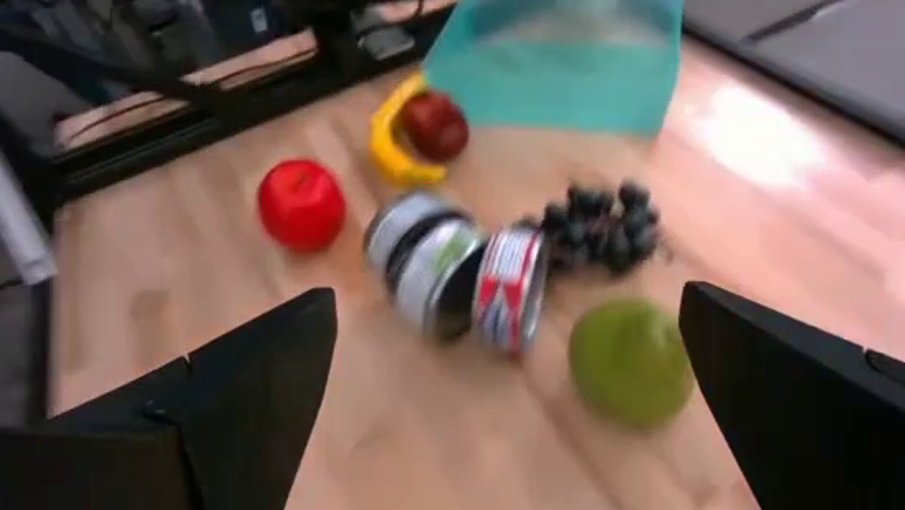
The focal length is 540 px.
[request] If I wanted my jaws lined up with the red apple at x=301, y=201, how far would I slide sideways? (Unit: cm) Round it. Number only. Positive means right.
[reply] -15
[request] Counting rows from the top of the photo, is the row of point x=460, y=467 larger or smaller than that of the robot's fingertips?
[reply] larger
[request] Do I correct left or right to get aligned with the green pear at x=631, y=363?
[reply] right
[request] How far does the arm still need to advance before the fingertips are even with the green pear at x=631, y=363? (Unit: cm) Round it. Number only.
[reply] 16
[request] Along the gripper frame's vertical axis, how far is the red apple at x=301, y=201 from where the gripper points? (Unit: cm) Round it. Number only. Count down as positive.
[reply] 8
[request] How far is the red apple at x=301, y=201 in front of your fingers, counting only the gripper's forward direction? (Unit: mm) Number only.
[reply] 326
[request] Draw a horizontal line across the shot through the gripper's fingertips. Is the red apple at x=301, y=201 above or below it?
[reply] above
